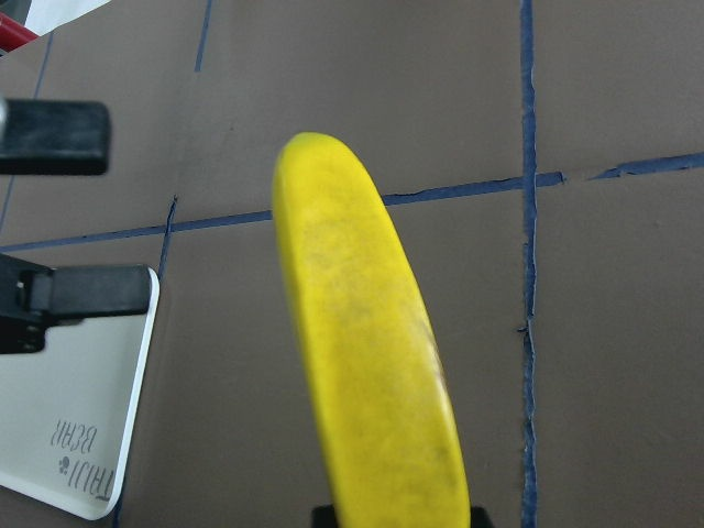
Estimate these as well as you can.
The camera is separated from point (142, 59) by twenty-eight inches.
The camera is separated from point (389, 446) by four inches.
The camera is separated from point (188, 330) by twenty-one inches.
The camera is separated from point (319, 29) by twenty-one inches.
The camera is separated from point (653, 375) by twelve inches.
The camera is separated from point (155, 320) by twenty-two inches.
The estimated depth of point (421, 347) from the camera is five inches.
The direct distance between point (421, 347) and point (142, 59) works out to twenty-nine inches.
